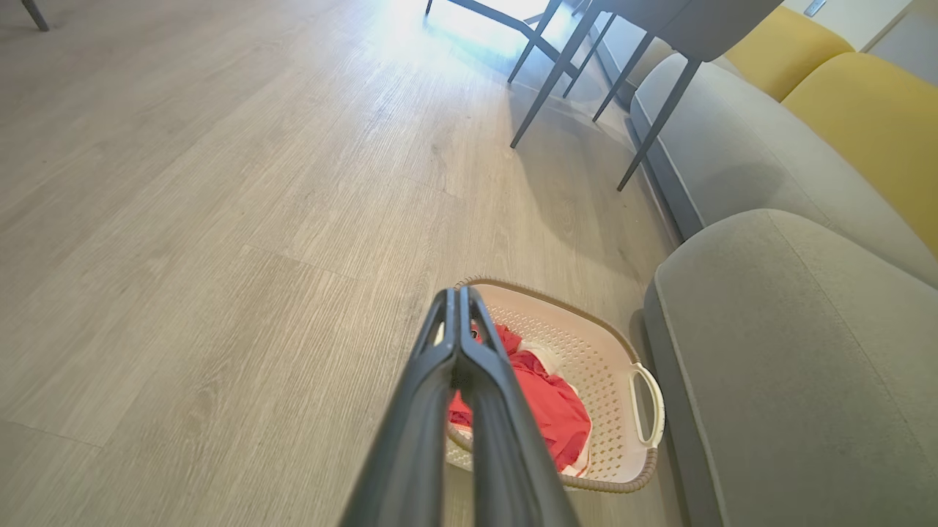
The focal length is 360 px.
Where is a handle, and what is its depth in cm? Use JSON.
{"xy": [640, 370], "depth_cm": 48.1}
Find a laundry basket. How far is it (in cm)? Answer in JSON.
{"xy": [601, 367], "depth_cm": 53.5}
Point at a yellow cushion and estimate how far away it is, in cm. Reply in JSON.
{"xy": [789, 45], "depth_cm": 154.5}
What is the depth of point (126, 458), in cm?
35.5
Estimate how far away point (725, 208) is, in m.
0.922
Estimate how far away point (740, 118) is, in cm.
99.5
